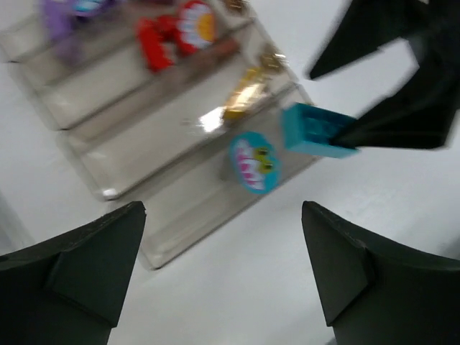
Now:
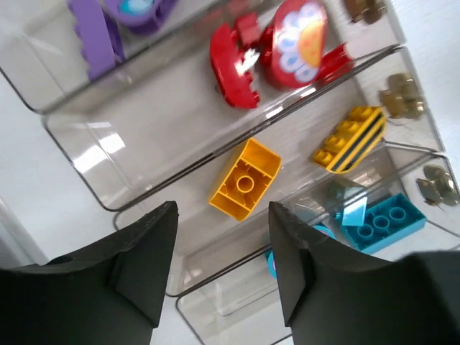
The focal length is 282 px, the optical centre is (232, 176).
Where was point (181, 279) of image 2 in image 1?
hidden
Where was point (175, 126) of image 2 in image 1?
[117, 94]
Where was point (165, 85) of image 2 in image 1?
[109, 66]
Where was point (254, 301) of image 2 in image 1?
[190, 238]
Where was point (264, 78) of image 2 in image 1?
[181, 59]
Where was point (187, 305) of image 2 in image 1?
hidden
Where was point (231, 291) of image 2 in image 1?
[169, 229]
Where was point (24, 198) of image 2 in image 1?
out of view
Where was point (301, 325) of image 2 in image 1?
on the gripper
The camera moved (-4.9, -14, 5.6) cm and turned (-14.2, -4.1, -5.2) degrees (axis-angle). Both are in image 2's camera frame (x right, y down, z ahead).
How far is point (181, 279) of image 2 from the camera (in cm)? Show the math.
Same point in image 1: hidden, so can't triangulate
Estimated depth ≈ 27.1 cm
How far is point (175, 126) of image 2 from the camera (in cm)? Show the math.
Same point in image 1: (117, 94)
Lens distortion: small
Corrected for the turn = (117, 94) rotated by (14.2, 4.1, 5.2) degrees = (140, 3)
Shift in y = 3 - 126 = -123 px
Pixels from centre = 3 - 176 = -173 px
Depth = (focal length * move down - pixels from centre * move ahead) / shift = (282 * (-14) - (-173) * 5.6) / (-123) = (-3948 - (-968.8)) / (-123) = -2979.2 / (-123) = 24.2 cm
